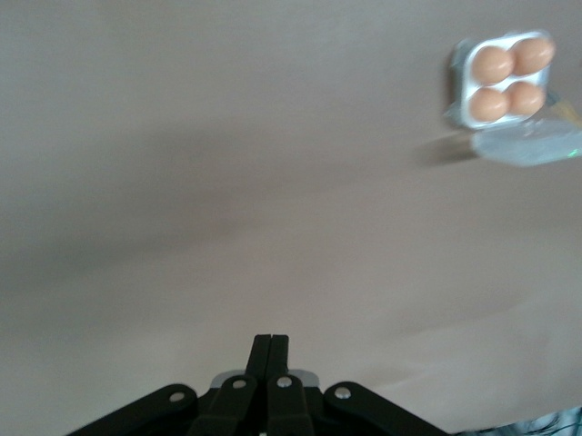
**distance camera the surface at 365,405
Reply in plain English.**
From the lens, the surface at 365,405 is about 102 millimeters away.

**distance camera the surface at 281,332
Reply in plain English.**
The z-distance from the camera to the surface at 281,332 is 567 millimeters.

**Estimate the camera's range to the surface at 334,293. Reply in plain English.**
Looking through the camera, the surface at 334,293 is about 550 millimeters away.

